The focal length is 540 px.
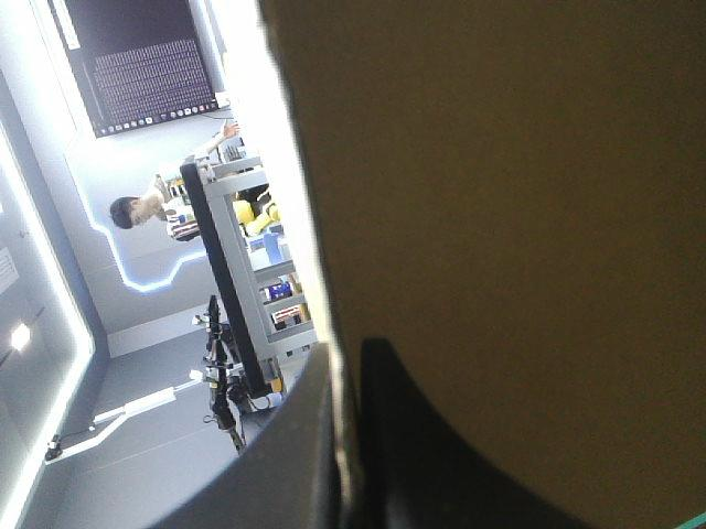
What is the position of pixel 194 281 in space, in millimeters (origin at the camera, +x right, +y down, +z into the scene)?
(-1886, 549, 6691)

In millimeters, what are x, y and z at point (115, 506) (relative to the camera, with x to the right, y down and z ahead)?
(-1895, 2194, 4477)

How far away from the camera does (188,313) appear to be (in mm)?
6645

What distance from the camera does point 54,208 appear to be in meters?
6.082

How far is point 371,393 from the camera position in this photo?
0.094 meters

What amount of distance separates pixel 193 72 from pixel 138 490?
434.3 centimetres

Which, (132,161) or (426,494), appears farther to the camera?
(132,161)

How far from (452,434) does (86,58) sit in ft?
22.397

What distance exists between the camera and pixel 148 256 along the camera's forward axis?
6.452 m

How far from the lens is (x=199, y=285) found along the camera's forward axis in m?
6.719

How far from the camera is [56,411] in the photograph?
5.097 metres

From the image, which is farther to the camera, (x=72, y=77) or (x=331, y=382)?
(x=72, y=77)

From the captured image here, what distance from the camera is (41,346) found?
517.3cm

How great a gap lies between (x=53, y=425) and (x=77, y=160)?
2.832 meters

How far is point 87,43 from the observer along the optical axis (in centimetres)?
593.3

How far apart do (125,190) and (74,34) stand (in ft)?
5.631

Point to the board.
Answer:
(496, 198)

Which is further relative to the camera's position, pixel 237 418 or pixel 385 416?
pixel 237 418
